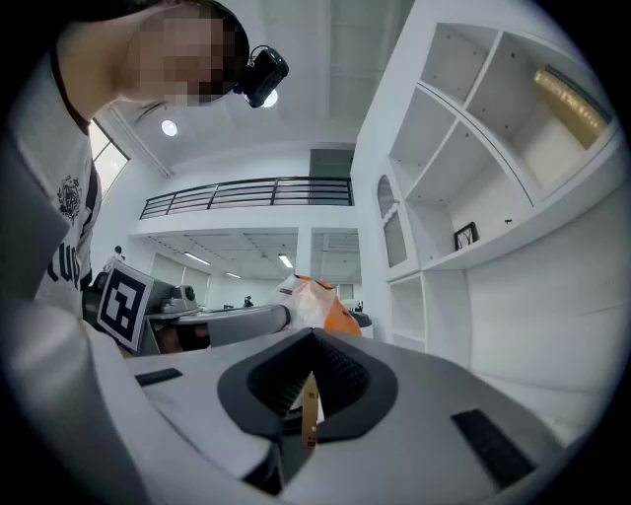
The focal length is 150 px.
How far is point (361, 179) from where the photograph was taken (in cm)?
202.0

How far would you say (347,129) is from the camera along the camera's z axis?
2.905 m

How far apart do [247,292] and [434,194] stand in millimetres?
5997

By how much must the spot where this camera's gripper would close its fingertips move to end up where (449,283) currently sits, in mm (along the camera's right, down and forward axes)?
(512, 66, 336)

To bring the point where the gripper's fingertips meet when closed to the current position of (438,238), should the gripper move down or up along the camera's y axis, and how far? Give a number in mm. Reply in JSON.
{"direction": "up", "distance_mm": 109}

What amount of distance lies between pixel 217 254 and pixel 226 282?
1.935m

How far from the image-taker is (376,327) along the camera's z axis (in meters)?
1.370

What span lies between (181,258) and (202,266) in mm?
857

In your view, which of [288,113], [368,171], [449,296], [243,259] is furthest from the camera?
[243,259]

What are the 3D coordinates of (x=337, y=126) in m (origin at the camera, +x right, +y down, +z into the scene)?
(0.547, -3.007, 2.933)

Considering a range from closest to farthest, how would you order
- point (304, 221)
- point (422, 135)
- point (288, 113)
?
point (422, 135) → point (304, 221) → point (288, 113)

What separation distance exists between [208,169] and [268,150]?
180.9 centimetres

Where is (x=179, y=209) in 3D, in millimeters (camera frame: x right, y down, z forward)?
(-3396, -1068, 2915)

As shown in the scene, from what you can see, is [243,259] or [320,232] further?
[243,259]

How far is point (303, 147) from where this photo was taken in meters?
3.136

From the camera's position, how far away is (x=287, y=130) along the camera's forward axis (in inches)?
118.25

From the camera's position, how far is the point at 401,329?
2.058 ft

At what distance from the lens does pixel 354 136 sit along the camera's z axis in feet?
9.402

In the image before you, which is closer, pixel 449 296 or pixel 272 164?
pixel 449 296

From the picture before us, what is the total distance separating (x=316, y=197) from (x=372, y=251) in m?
1.692

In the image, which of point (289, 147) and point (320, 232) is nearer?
point (320, 232)

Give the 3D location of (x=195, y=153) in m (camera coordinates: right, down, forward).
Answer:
(-3.488, -2.890, 3.182)

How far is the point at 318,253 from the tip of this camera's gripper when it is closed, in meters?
3.452

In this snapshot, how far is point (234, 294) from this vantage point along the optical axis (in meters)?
5.315

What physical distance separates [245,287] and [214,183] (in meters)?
3.831

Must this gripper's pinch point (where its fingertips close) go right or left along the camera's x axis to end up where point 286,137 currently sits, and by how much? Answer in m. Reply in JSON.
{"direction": "left", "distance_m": 0.675}

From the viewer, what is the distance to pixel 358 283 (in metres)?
4.835
